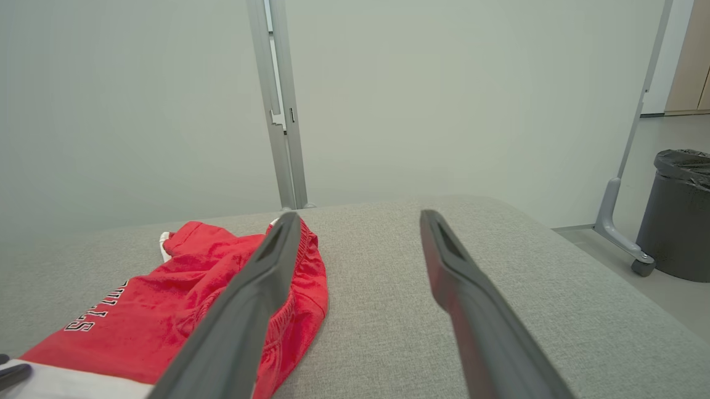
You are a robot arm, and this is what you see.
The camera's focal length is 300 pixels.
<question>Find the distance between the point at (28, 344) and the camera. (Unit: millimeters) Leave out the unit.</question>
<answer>265</answer>
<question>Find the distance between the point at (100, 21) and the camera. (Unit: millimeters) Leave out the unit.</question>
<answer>612</answer>
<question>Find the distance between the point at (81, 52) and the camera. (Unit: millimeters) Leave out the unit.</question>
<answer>628</answer>
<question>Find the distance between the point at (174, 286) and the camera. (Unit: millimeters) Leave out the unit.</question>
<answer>296</answer>
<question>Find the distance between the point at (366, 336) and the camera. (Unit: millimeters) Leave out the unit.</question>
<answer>274</answer>
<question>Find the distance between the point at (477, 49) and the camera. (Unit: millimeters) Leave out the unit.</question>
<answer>746</answer>
